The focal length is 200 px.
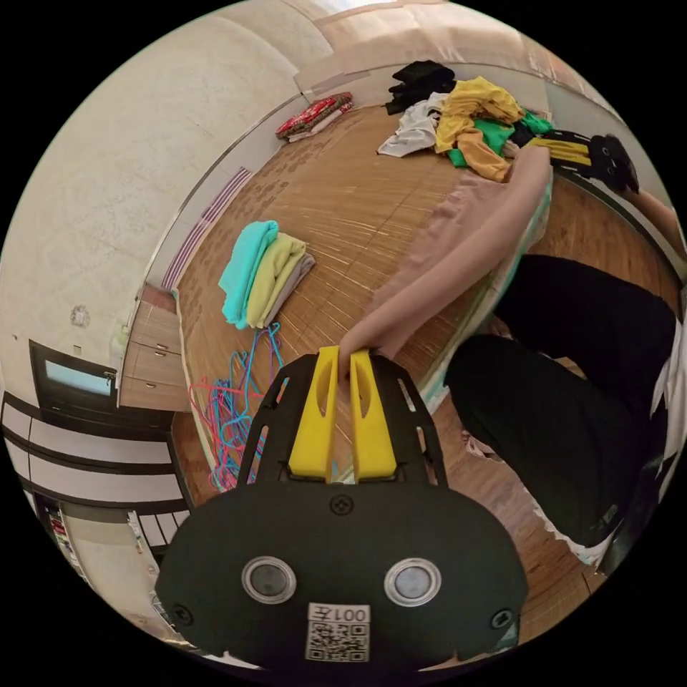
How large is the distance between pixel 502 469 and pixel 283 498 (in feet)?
2.784

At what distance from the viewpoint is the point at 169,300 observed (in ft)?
3.753

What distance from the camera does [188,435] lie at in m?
1.711

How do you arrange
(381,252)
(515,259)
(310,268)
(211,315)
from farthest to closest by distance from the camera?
(211,315) > (310,268) > (381,252) > (515,259)

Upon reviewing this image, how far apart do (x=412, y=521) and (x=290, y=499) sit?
0.112ft

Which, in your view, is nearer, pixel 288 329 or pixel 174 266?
pixel 288 329

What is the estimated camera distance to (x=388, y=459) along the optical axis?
0.064 m

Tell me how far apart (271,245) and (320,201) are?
280 millimetres

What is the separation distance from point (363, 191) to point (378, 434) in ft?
1.984

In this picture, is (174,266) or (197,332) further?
(174,266)

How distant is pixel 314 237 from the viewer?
492mm

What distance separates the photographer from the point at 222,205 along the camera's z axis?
1.106 m

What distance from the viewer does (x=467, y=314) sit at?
263 mm

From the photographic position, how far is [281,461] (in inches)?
2.44

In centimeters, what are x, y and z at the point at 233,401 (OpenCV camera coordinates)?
(-30.7, 13.9, 47.8)

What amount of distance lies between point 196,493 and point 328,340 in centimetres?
260.0

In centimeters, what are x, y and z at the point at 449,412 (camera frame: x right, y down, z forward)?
(37.8, 23.7, 67.9)

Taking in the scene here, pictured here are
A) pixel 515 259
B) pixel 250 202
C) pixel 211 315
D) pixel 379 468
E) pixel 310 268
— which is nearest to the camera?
pixel 379 468

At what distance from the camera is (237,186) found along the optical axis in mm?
1082

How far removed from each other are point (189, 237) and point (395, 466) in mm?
1813

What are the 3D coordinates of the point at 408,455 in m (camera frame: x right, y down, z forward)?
(0.021, 0.038, 0.065)

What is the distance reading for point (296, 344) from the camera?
422 mm
